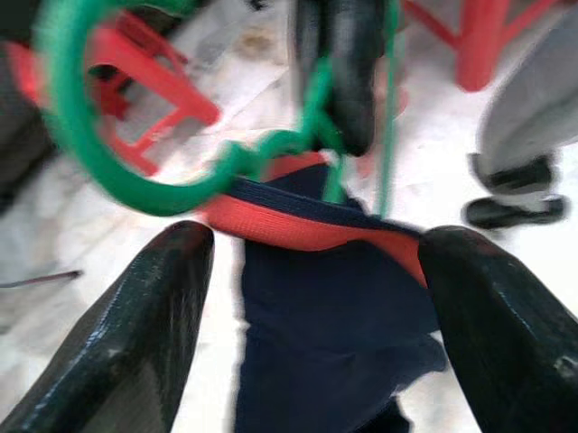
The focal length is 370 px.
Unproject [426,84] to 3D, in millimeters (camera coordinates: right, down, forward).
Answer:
(340, -331, 920)

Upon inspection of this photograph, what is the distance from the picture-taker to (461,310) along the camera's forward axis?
8.0cm

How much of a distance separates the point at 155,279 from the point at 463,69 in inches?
37.82

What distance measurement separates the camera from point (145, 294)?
0.204 ft

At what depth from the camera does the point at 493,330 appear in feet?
0.222

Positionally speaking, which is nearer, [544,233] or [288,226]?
[288,226]

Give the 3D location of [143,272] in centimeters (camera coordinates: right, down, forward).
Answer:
(-2.7, 1.1, 6.6)

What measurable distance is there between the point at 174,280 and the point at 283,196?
1.44 inches

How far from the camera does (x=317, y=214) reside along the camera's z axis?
0.321 feet

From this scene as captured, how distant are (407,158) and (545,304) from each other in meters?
0.884

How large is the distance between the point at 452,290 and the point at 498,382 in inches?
0.83

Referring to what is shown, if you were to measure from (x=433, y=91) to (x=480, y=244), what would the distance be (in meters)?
0.942

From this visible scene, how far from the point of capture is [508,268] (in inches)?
2.75

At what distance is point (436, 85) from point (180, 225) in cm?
96.9

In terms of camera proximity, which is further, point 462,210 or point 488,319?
point 462,210

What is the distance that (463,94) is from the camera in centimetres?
88.5

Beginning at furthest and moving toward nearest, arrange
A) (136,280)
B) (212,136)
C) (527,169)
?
(212,136)
(527,169)
(136,280)

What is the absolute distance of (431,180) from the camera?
86.8 cm

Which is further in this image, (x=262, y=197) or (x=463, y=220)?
(x=463, y=220)

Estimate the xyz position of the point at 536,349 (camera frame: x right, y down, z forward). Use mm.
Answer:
(38, 21, 57)

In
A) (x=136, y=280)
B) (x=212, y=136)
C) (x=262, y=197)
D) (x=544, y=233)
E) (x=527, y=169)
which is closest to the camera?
(x=136, y=280)

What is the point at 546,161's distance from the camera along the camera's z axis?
44.5 cm

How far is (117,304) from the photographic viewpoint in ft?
0.198
